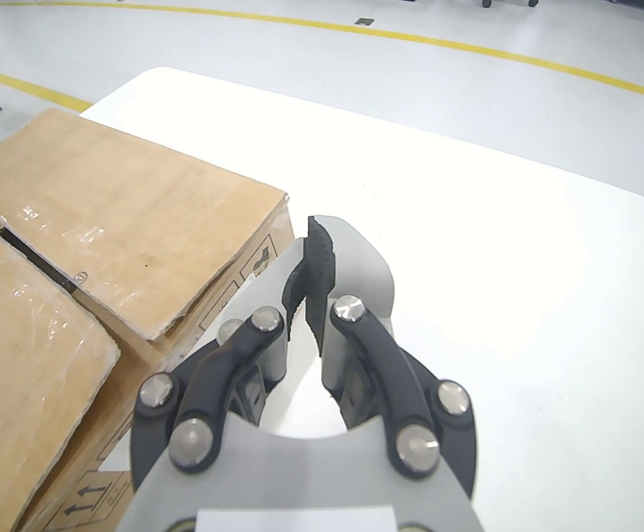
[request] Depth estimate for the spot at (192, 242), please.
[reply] 18.3cm
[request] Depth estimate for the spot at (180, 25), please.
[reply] 215.7cm
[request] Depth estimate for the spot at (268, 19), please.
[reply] 207.5cm
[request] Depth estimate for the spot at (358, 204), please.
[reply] 39.4cm
